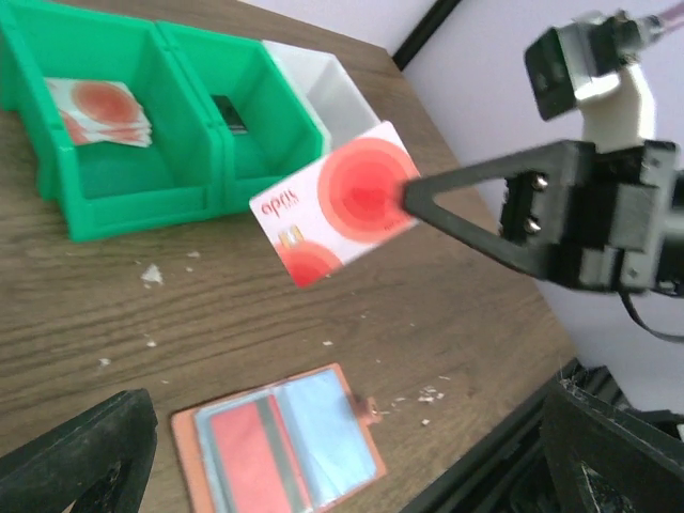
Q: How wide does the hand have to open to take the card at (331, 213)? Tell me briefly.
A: Looks like 2.1 in.
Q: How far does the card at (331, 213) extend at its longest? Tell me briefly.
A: It's about 3.3 in long.
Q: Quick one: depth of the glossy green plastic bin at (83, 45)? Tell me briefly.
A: Approximately 13.7 in.
